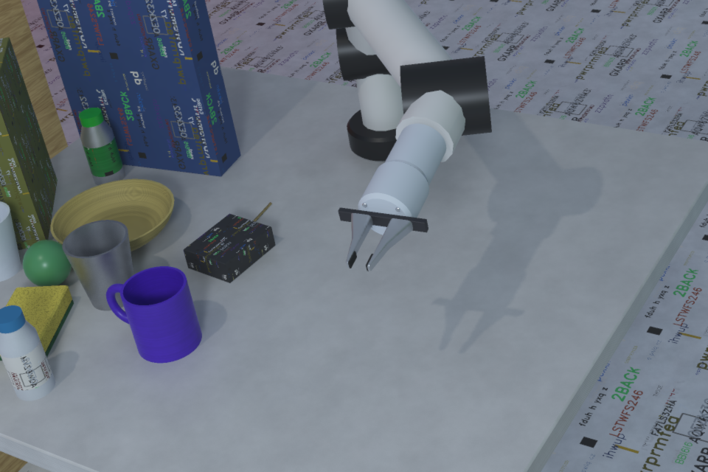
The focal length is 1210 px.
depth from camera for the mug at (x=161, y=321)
127 cm.
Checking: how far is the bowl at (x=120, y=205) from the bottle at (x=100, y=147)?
9 cm.
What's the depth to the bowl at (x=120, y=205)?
156 cm.
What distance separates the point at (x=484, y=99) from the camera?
123 cm.
